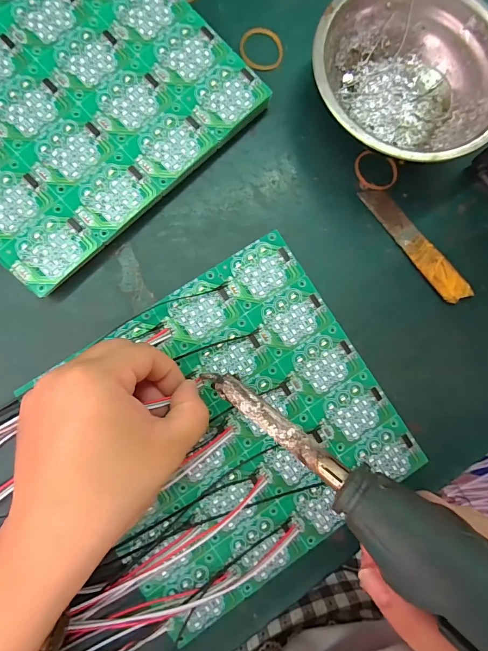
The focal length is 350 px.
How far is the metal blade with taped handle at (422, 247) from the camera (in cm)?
24.8
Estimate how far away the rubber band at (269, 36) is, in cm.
24.9
